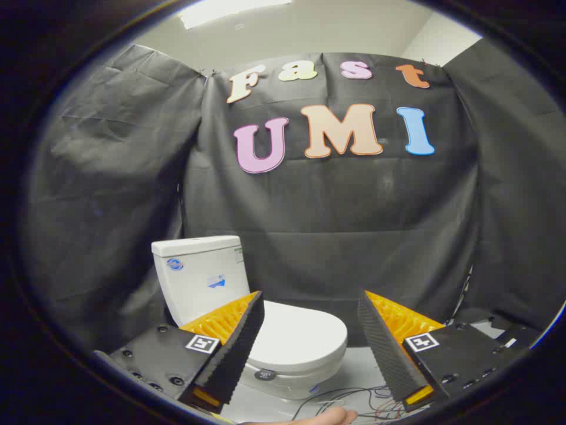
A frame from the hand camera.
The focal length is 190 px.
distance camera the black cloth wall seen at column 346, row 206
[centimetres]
79.1 cm
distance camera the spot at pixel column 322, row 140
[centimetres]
78.5 cm
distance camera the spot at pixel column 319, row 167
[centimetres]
81.0 cm
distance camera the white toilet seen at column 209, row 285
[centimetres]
58.0 cm
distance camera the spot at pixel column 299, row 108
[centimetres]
81.1 cm
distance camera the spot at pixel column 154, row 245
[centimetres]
50.4 cm
